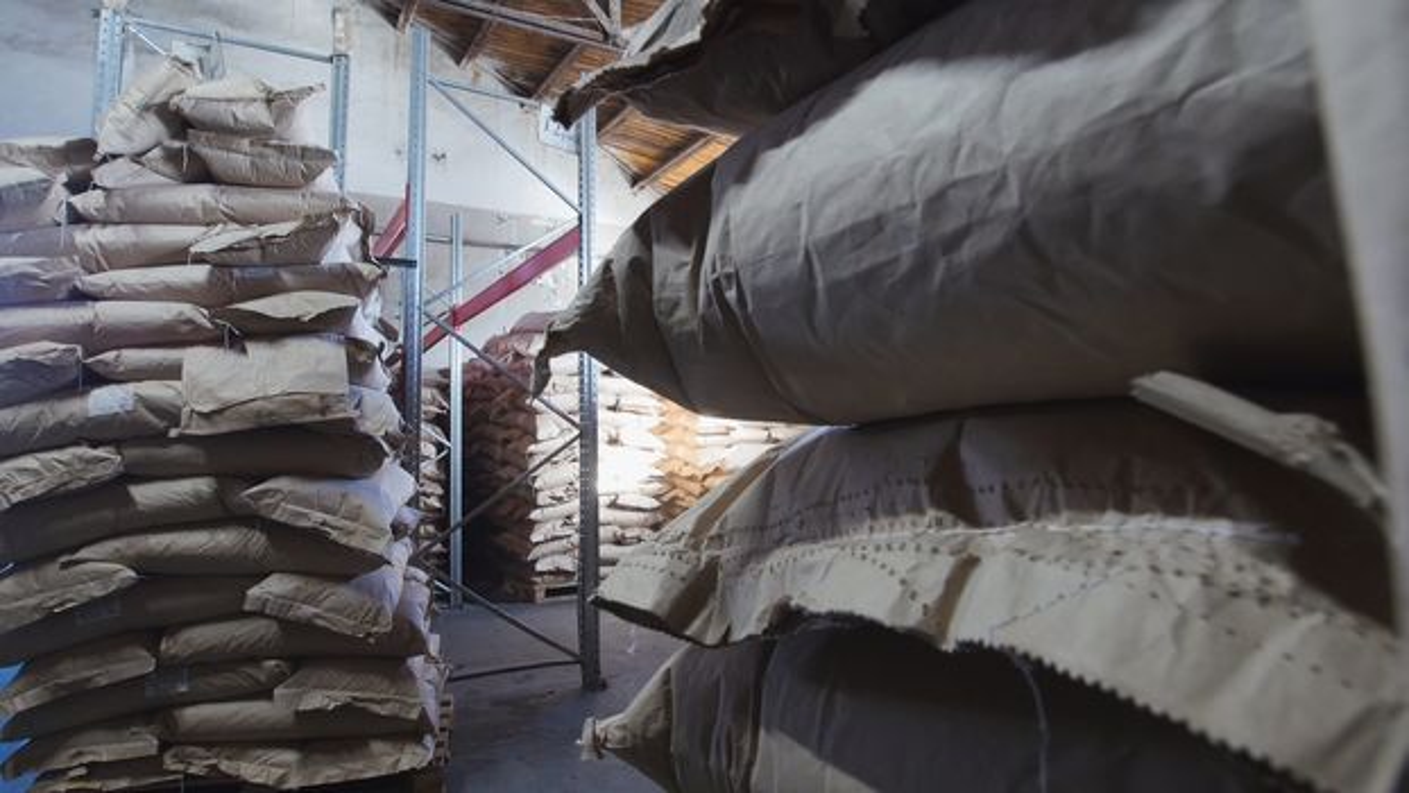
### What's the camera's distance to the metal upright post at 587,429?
The depth is 4264 mm.

